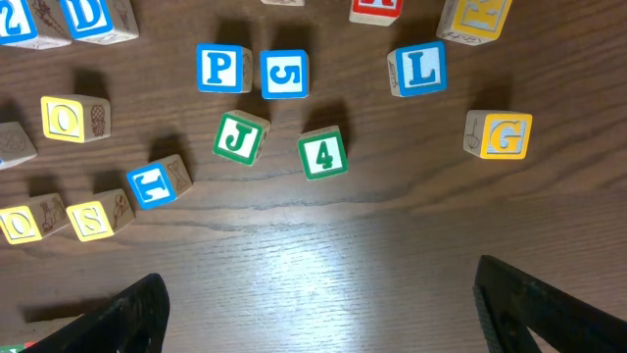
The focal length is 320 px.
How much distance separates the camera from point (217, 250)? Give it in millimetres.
Depth: 279 millimeters.
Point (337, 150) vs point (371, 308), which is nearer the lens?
Point (337, 150), by the look of it.
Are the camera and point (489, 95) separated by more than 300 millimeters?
Nope
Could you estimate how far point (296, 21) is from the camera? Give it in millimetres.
I'd say 225 millimeters.
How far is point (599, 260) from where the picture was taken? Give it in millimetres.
261 millimeters.
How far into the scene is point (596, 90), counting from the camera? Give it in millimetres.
Approximately 226 millimeters.
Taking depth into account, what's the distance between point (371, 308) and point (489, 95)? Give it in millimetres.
Close to 201 millimeters.
